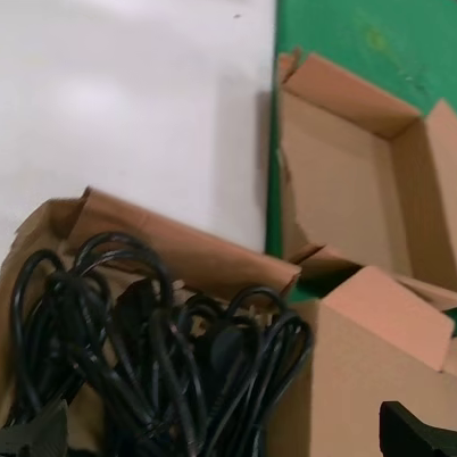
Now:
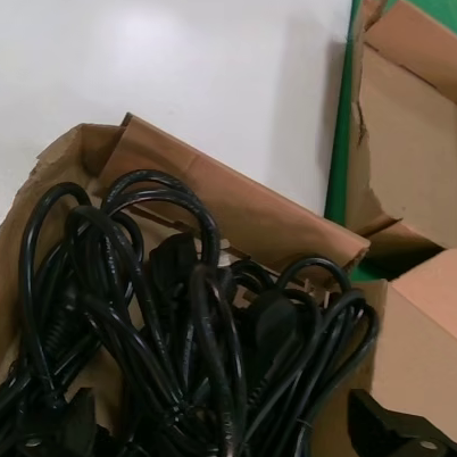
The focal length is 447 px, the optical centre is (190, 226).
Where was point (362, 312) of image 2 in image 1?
[299, 327]
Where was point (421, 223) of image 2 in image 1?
[344, 244]
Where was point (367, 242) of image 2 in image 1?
[299, 268]
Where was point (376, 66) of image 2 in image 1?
[299, 109]
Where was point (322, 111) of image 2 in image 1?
[255, 155]
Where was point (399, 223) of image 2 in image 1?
[323, 249]
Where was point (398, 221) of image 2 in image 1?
[322, 247]
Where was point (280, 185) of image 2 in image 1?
[224, 225]
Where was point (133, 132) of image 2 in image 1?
[93, 202]
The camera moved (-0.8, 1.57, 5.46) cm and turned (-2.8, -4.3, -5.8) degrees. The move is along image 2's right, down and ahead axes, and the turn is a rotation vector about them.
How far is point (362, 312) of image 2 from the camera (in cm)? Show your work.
Match in image 1: (299, 327)
Lens distortion: small
Corrected for the turn = (299, 327) rotated by (2.8, 4.3, 5.8) degrees = (324, 318)
Disparity in x = 324 − 362 = -38 px
Pixels from centre = 324 − 190 = 134 px
Depth = (focal length × move right − pixels from centre × move ahead) / disparity = (447 × (-0.8) − 134 × 5.46) / (-38) = (-357.6 − 731.64) / (-38) = -1089.24 / (-38) = 28.7 cm
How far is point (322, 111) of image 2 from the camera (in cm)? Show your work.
Match in image 1: (255, 155)
Lens distortion: small
Corrected for the turn = (255, 155) rotated by (2.8, 4.3, 5.8) degrees = (299, 140)
Disparity in y = 140 − 111 = 29 px
Pixels from centre = 140 − 226 = -86 px
Depth = (focal length × move down − pixels from centre × move ahead) / disparity = (447 × 1.57 − (-86) × 5.46) / 29 = (701.79 − (-469.56)) / 29 = 1171.35 / 29 = 40.4 cm
